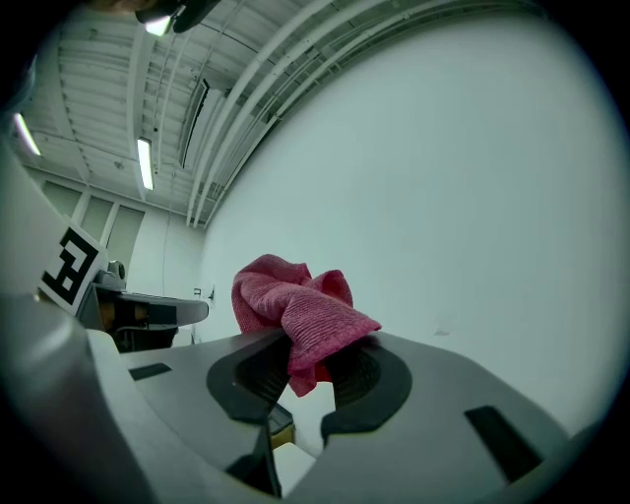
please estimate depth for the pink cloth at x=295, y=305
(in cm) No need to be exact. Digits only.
8
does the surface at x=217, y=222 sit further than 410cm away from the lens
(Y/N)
N
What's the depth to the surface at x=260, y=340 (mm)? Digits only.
73
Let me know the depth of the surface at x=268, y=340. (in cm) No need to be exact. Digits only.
7
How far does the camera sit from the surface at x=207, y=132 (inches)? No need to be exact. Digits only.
44
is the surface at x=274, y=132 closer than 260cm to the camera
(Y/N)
Y
